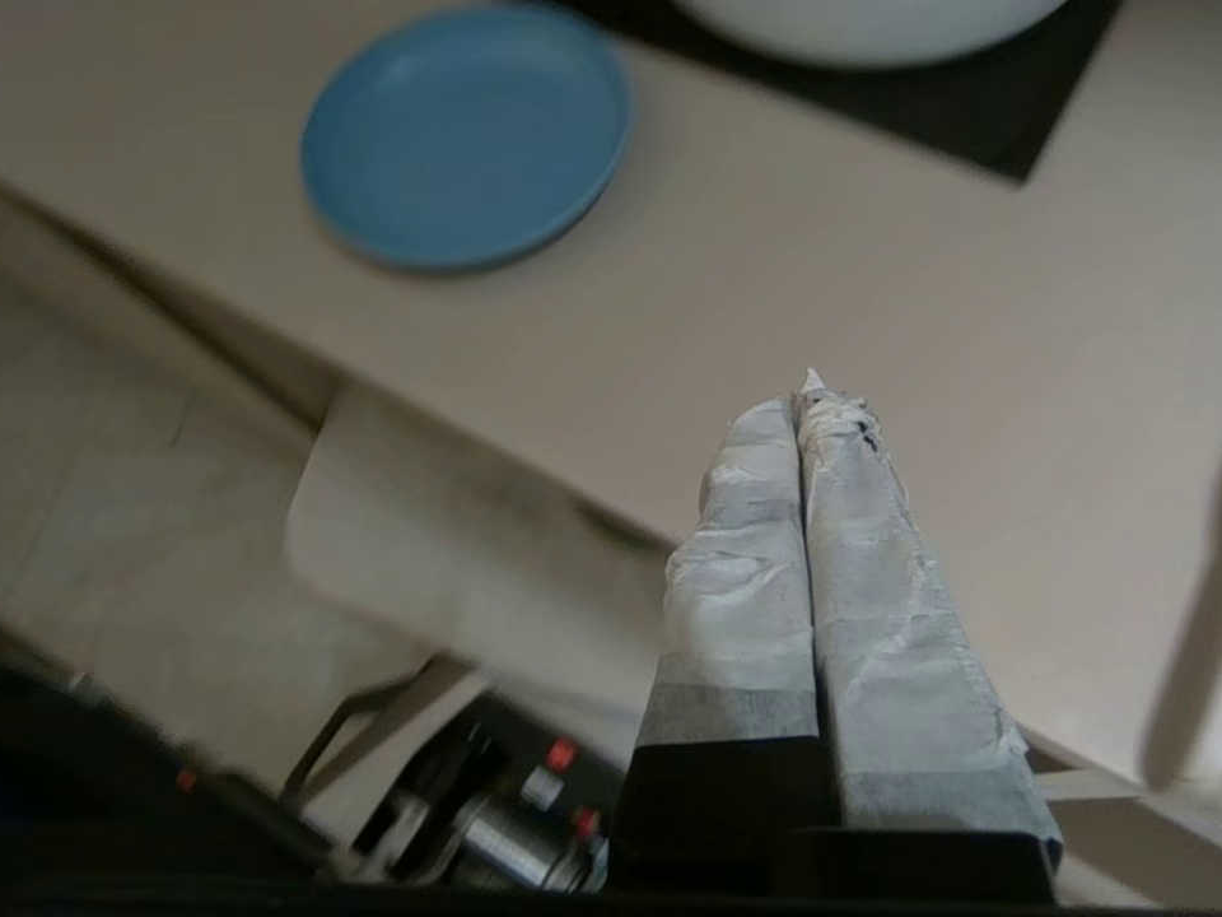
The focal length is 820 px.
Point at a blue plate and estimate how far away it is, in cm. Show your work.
Position in the image: (467, 122)
Endpoints: (306, 191), (626, 84)
Size in the image = √((626 − 306)² + (191 − 84)²) = 337 px
Physical size ≈ 18.3 cm
Distance from the camera = focal length × physical size ÷ size in the image = 820 × 18.3 ÷ 337 = 44.5 cm
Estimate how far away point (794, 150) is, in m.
0.441
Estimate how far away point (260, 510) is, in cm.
147.1
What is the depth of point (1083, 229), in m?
0.414
